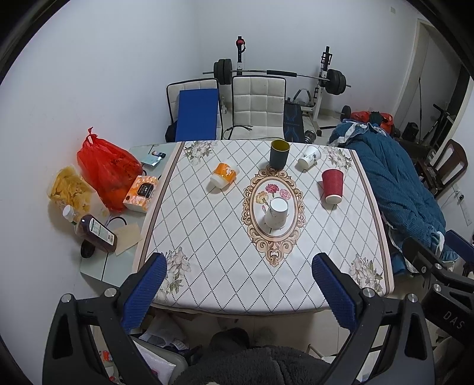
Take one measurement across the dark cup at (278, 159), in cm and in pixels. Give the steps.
True size ~ 11.8 cm
Opposite edges: (277, 170), (281, 139)
Size in the image = sqrt((281 - 277)**2 + (170 - 139)**2) = 31 px
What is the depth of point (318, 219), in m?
0.57
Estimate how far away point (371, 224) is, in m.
0.54
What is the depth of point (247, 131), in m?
1.32
